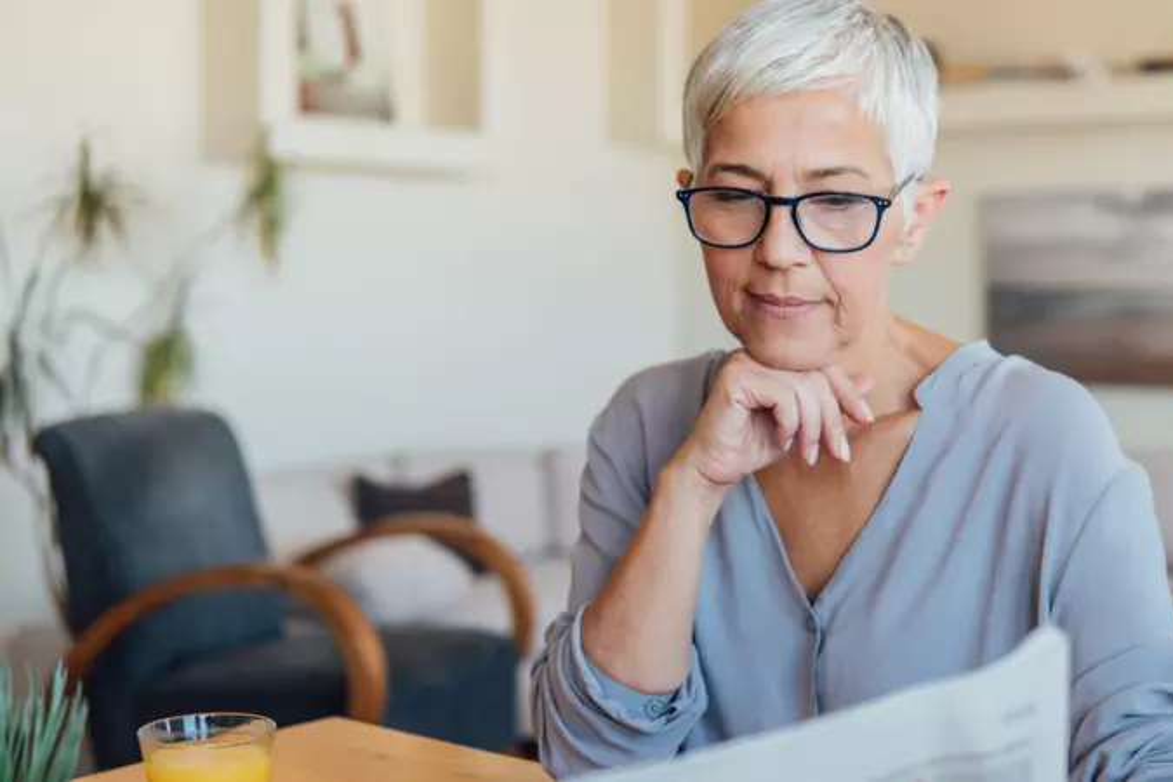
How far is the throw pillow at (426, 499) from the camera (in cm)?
447.3
